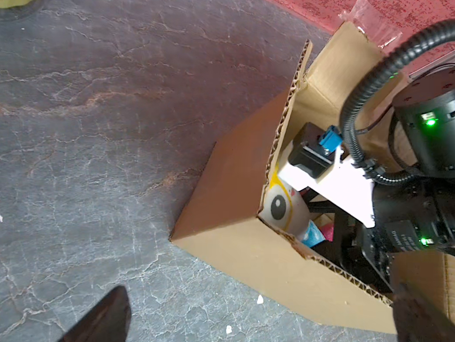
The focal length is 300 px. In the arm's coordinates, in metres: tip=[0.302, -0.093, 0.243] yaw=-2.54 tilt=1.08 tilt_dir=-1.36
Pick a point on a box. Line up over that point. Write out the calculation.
Box: at (222, 234)
Where the gripper would land: (104, 303)
Offset right in the picture ≈ 0.053 m
Offset up in the picture ≈ 0.044 m
Picture right, in the arm's axes = (cos(yaw), sin(yaw)) = (cos(-2.54), sin(-2.54)) = (-0.824, -0.566)
Picture up, in the arm's axes = (-sin(yaw), cos(yaw)) = (0.566, -0.824)
Move = offset right × picture right + offset up × picture up = 0.053 × (-0.824, -0.566) + 0.044 × (0.566, -0.824) = (-0.019, -0.066) m
Goal = tip + move = (0.302, -0.093) + (-0.019, -0.066) = (0.283, -0.159) m
Length of the move = √((-0.019)² + (-0.066)²) = 0.069 m
Lined up already (within 0.02 m)? 0.069 ≥ 0.02, so no
